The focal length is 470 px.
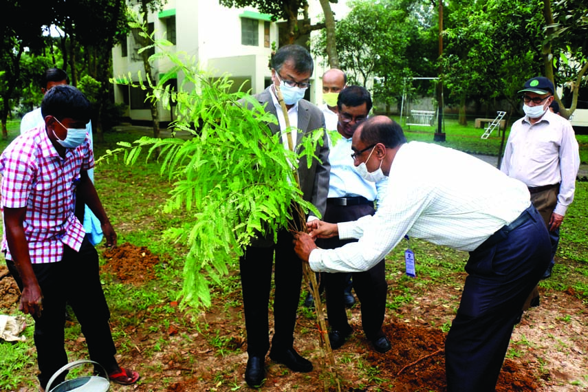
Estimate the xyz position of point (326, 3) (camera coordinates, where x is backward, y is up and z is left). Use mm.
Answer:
(-10008, 4132, -692)

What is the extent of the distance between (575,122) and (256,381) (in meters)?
22.2

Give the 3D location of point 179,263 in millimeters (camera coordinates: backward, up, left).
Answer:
(-5418, -785, 1332)

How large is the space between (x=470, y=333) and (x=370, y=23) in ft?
57.6

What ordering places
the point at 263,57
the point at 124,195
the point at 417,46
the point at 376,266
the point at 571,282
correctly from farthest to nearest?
the point at 417,46 > the point at 263,57 > the point at 124,195 > the point at 571,282 > the point at 376,266

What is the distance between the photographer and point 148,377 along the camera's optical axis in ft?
10.7

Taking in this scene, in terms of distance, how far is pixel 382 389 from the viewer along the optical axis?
10.2 ft

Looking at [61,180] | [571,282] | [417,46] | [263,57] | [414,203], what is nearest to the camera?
[414,203]

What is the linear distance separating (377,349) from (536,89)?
2.73m

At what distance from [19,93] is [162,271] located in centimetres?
2451

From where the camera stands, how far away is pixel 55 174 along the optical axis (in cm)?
265

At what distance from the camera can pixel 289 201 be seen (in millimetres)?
2535

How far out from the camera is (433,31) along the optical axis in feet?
96.8

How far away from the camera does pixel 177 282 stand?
4926 mm

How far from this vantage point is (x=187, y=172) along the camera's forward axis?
2400mm

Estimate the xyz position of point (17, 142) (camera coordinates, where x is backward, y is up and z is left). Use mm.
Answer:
(-2561, 292, 1515)

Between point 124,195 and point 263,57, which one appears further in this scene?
point 263,57

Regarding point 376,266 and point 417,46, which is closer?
point 376,266

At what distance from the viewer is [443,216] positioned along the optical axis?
7.60 ft

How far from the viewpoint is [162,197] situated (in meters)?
8.90

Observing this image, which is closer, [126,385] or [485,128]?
[126,385]

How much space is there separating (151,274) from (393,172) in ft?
11.7

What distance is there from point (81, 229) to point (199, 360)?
4.37 ft
